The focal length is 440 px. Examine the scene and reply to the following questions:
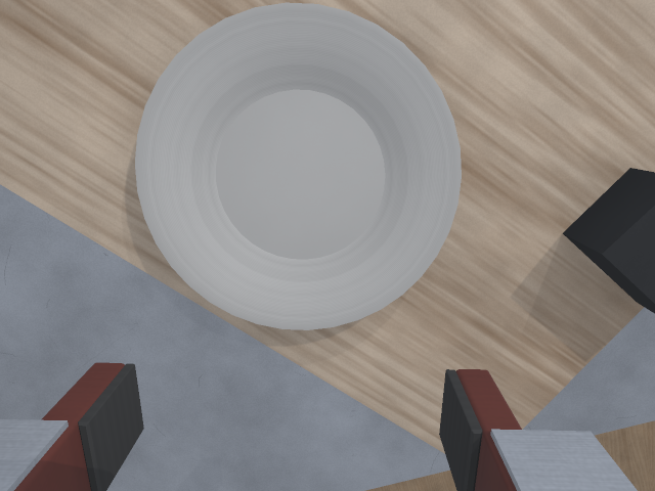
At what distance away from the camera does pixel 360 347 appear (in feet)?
0.802

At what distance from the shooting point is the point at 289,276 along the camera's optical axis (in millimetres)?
223

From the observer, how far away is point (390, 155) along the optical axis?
0.208 m

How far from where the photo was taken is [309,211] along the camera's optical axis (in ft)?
0.715

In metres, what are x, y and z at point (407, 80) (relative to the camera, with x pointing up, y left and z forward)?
(0.071, -0.035, 0.188)

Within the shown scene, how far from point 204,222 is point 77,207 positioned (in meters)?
0.068

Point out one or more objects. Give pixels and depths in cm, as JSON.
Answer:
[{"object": "plate", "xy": [298, 166], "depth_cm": 21.1}]

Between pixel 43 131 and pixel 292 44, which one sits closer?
pixel 292 44

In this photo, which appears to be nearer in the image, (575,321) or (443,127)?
(443,127)

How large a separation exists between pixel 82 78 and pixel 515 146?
8.18 inches

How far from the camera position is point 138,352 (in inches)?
9.72

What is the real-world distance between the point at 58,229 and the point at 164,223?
0.065 meters

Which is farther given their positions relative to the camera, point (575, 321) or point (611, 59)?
point (575, 321)

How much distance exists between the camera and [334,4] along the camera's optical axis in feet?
0.639

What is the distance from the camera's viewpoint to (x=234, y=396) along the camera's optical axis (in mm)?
255

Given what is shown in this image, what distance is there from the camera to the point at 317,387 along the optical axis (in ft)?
0.828

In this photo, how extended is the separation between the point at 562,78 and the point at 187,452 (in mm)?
288

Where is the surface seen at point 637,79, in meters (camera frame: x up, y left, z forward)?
(0.077, -0.143, 0.202)
